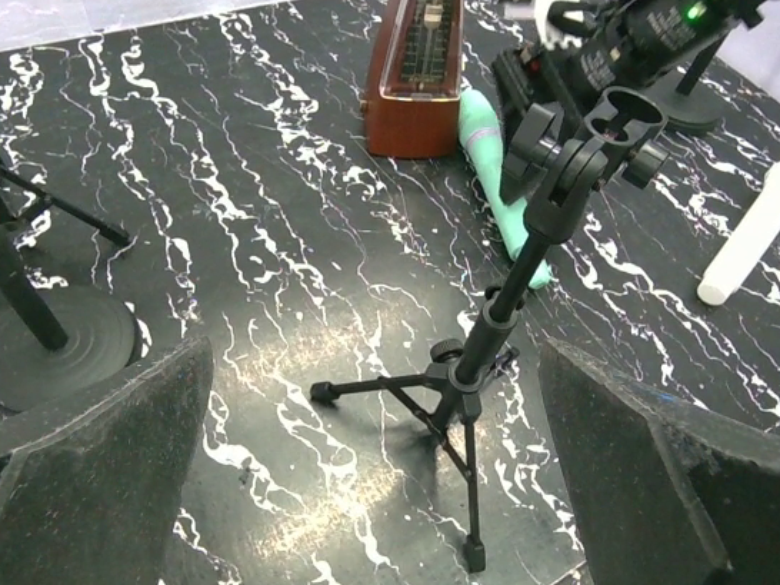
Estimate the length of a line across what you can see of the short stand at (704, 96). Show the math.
Actual span ~ 7.2 cm
Endpoints: (687, 70), (720, 121)
Span in the image = sqrt((720 - 687)**2 + (121 - 70)**2) = 61 px
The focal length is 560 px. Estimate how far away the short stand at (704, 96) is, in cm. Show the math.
Distance = focal length * actual span / span in the image = 560 * 7.2 / 61 = 66.1 cm
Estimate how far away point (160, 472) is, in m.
0.115
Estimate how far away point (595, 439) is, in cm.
11.3
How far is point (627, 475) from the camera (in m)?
0.098
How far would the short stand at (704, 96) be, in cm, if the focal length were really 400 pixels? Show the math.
Distance = focal length * actual span / span in the image = 400 * 7.2 / 61 = 47.2 cm
